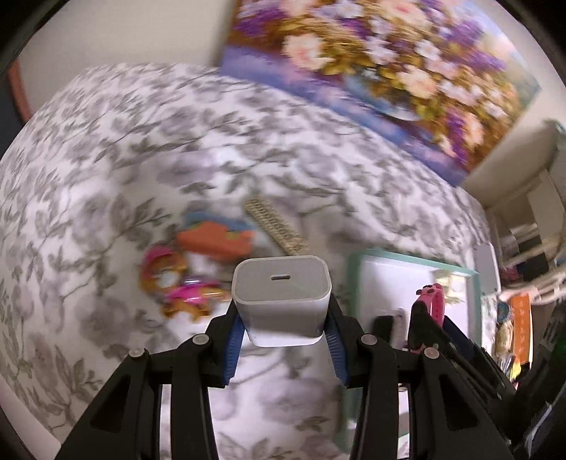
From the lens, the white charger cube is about 88 mm away.
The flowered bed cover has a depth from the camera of 220 mm.
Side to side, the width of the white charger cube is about 40 mm.
